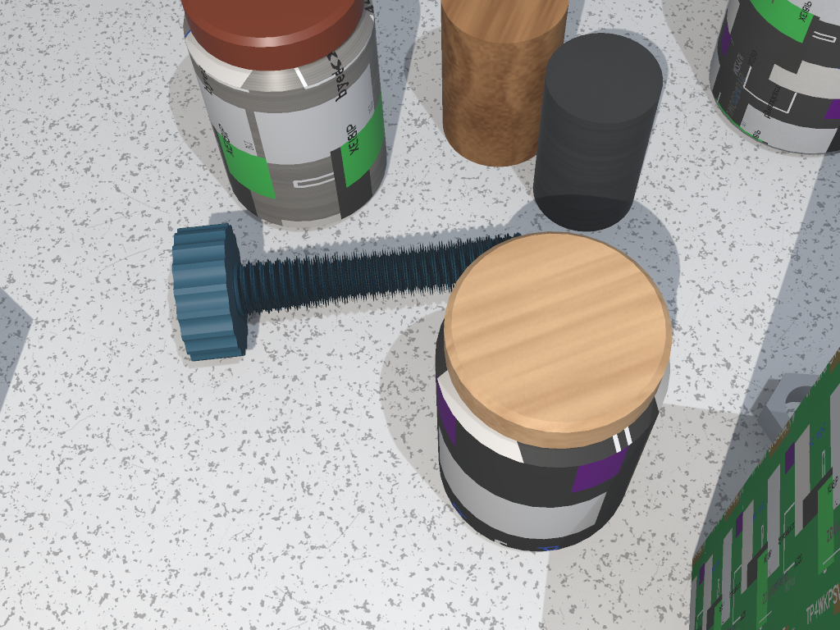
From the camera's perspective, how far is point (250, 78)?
350 mm

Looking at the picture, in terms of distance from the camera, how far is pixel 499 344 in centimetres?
28.4

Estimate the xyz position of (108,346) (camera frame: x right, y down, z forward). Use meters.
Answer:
(-0.117, 0.012, 0.406)

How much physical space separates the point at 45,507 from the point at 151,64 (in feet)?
0.657

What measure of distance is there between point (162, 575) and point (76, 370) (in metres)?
0.087

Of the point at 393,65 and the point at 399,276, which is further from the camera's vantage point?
the point at 393,65

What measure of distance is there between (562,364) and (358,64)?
0.451 feet

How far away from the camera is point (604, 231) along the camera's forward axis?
42.4 centimetres

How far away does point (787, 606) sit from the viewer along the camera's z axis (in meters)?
0.236

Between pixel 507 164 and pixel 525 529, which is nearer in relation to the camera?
pixel 525 529

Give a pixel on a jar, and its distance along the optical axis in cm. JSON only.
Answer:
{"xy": [548, 386], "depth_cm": 27.8}

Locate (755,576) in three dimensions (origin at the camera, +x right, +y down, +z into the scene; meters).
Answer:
(0.083, 0.065, 0.270)

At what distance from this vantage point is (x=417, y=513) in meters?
0.372

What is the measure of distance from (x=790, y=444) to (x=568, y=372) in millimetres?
58

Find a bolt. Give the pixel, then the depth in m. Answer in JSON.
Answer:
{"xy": [240, 289], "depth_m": 0.382}

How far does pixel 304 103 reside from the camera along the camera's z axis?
358 millimetres

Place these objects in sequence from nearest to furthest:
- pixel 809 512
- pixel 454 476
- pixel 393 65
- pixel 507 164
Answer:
pixel 809 512 < pixel 454 476 < pixel 507 164 < pixel 393 65

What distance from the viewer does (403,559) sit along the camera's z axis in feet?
1.195

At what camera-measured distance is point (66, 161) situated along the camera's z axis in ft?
1.468
